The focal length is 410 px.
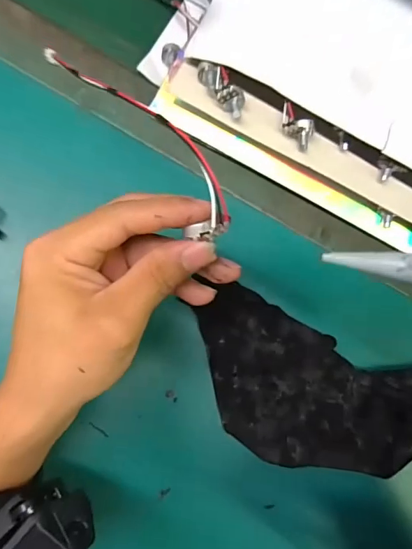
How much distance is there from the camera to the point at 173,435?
0.308m

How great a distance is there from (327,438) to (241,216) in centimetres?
17.9

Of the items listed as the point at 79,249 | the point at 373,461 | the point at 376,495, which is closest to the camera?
the point at 79,249

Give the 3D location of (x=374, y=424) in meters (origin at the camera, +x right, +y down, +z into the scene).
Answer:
(0.126, 0.112, 0.309)

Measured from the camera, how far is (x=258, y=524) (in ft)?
1.025

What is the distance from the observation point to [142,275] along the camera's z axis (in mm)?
185

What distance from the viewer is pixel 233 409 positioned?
30.6 centimetres

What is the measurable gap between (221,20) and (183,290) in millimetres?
207

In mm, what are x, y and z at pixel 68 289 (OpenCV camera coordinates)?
(-60, 7, 179)

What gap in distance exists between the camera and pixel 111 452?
0.299 meters

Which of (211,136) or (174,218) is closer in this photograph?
(174,218)

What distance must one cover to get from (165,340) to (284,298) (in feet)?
0.329

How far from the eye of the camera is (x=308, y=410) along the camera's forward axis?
30.9cm

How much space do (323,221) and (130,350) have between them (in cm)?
21.3

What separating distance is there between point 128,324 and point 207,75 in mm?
203

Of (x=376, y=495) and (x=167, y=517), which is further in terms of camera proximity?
(x=376, y=495)

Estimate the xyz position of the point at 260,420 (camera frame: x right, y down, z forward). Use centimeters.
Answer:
(4.0, 10.7, 30.3)

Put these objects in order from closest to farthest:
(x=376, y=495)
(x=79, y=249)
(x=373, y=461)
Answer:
(x=79, y=249) < (x=373, y=461) < (x=376, y=495)

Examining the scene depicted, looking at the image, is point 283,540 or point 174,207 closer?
point 174,207

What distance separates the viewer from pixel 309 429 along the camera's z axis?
0.996 feet

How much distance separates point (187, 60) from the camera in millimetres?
300

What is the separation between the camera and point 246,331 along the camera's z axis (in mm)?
302

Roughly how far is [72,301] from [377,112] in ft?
0.809
